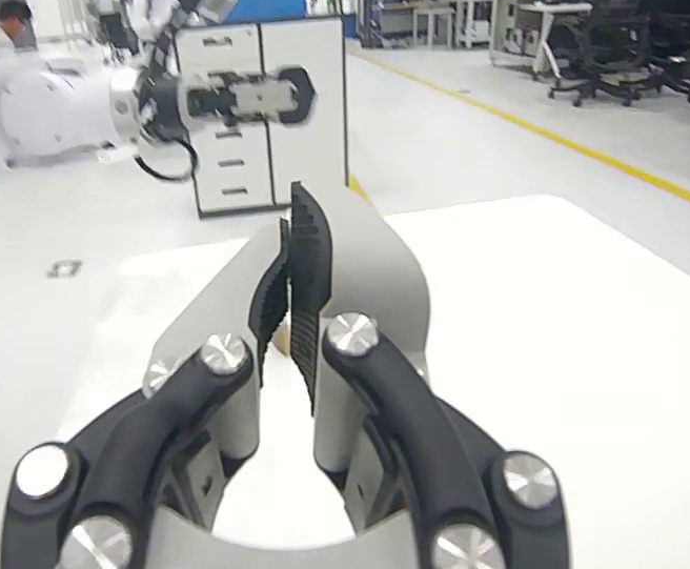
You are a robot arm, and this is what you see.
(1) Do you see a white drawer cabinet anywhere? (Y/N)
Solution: Y
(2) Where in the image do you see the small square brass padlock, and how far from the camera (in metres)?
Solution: no small square brass padlock visible
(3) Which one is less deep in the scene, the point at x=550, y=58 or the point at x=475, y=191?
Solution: the point at x=475, y=191
